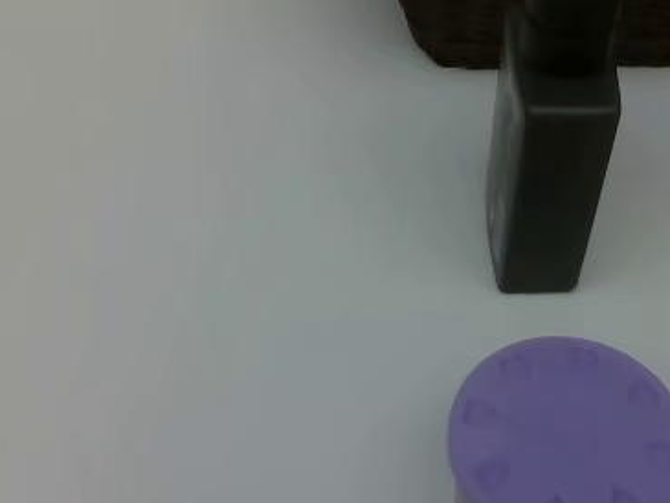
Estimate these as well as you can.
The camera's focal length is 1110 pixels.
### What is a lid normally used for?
Covering and closing a container.

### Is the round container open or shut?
It appears shut, with its lid on.

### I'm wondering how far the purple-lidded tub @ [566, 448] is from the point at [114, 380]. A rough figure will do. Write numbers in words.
One hundred seventy-six millimetres

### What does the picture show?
A pale, smooth surface with a round purple-topped object at the lower right, a black block-shaped object above it, and a dark brown object at the top edge.

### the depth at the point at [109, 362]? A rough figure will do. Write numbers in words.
Four hundred thirty millimetres

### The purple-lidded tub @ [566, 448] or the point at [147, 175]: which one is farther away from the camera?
The point at [147, 175]

